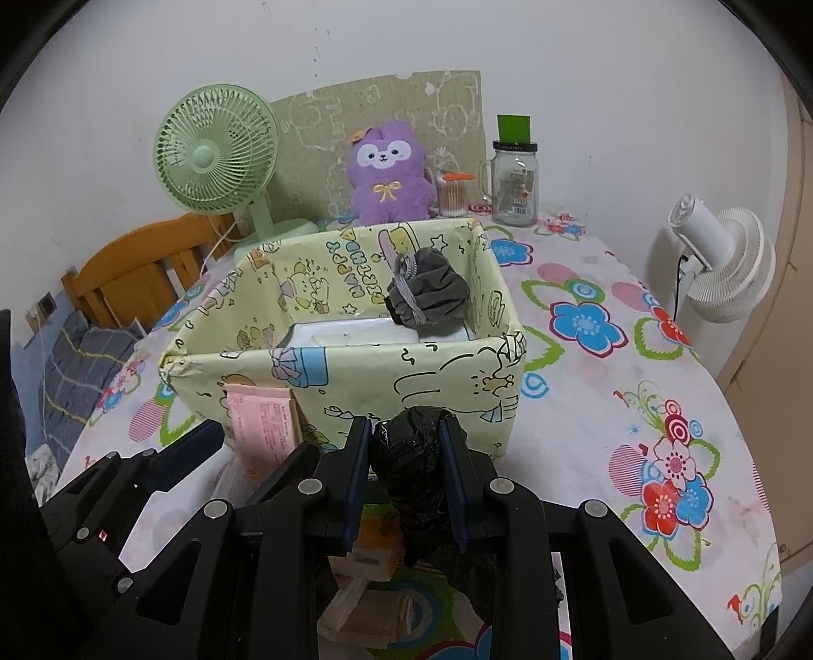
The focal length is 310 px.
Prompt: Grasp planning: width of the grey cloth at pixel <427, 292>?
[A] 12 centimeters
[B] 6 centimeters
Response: [B]

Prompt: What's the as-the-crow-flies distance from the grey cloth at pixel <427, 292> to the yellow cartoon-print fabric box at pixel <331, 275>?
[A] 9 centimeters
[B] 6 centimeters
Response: [A]

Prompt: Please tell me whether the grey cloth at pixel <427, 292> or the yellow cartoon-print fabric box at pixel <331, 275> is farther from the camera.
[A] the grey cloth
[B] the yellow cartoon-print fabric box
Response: [B]

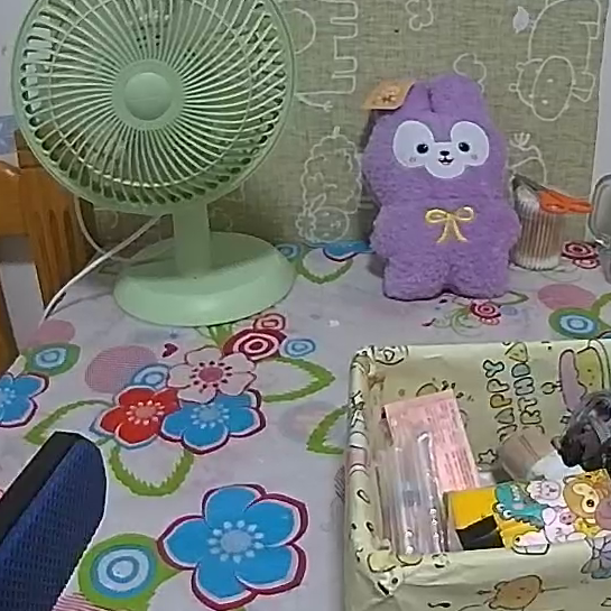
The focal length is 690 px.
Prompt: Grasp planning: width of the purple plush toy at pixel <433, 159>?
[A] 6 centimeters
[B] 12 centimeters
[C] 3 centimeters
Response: [B]

